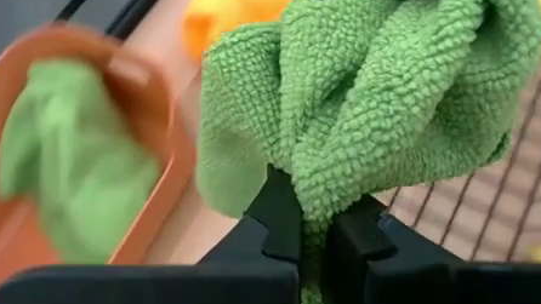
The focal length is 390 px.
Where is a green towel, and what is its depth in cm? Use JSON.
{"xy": [339, 181], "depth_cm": 8.0}
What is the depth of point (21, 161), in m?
0.394
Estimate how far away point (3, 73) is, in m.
0.384
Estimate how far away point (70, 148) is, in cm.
36.0
